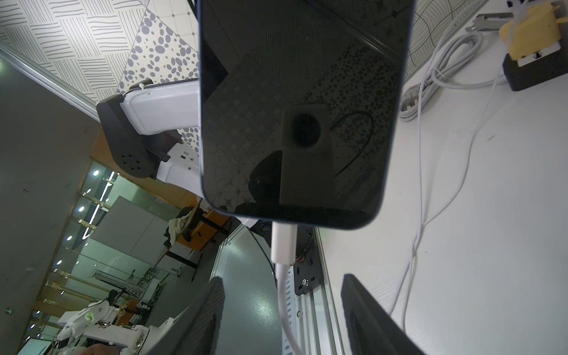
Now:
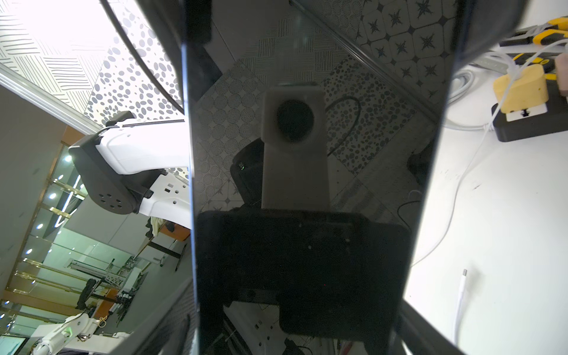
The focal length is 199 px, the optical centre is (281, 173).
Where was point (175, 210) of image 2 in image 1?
[190, 176]
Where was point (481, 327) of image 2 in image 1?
[503, 266]
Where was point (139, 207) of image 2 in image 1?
[157, 171]
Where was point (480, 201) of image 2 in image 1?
[496, 149]
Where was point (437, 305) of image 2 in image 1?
[455, 255]
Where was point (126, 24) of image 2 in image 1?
[147, 24]
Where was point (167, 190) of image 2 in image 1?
[183, 156]
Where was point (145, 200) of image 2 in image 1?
[162, 163]
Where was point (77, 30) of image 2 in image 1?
[106, 33]
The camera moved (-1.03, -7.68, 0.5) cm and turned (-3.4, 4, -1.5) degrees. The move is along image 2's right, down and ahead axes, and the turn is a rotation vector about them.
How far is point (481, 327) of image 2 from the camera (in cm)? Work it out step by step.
In image 1: (503, 266)
Lens distortion: small, but non-square pixels can throw off triangulation
Depth ≈ 22.1 cm
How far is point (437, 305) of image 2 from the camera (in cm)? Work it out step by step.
In image 1: (455, 255)
Lens distortion: small, but non-square pixels can throw off triangulation
Depth ≈ 25.8 cm
